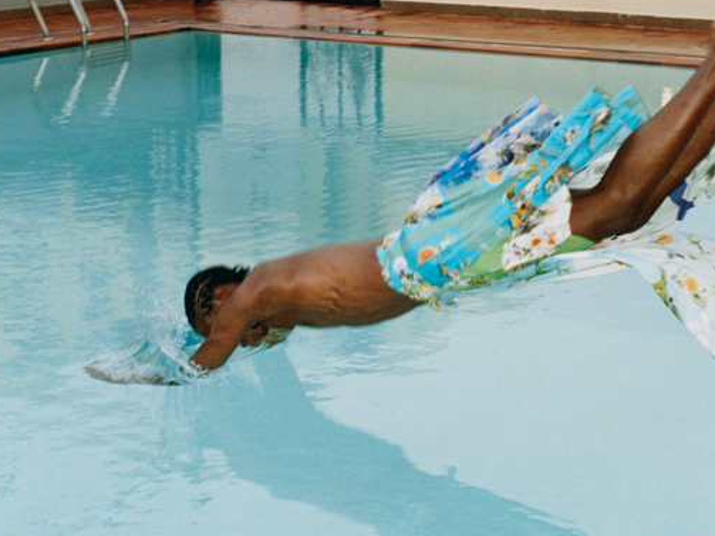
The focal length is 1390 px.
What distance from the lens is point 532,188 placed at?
10.7ft

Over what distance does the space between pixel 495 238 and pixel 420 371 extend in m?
1.29

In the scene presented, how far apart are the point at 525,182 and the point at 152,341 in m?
1.83

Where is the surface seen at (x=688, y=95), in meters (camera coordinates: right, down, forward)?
(0.76, -0.40, 3.17)

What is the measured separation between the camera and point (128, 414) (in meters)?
4.14

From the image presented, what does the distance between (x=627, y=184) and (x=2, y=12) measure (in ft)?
32.2

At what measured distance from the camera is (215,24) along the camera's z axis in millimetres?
11780

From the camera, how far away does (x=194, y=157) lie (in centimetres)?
731

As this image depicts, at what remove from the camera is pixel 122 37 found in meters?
11.1

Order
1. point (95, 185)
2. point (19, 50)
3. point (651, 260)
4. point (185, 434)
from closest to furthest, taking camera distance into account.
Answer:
point (651, 260) → point (185, 434) → point (95, 185) → point (19, 50)

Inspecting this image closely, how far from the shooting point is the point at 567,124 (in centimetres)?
326

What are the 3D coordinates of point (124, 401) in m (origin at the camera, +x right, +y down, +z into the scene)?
(-0.70, 0.40, 4.22)

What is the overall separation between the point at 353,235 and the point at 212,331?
2.04 meters

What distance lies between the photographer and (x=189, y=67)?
10132 millimetres

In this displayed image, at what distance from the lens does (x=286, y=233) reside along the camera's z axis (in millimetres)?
5825

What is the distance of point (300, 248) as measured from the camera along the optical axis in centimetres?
561

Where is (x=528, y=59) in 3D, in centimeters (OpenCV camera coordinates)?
(128, -156, 1032)

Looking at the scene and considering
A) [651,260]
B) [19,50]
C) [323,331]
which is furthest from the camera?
[19,50]

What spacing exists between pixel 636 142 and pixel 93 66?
7.33 metres

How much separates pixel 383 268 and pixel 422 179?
331 cm

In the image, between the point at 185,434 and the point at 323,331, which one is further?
the point at 323,331

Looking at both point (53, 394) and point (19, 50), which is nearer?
point (53, 394)

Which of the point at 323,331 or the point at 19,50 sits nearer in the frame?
the point at 323,331
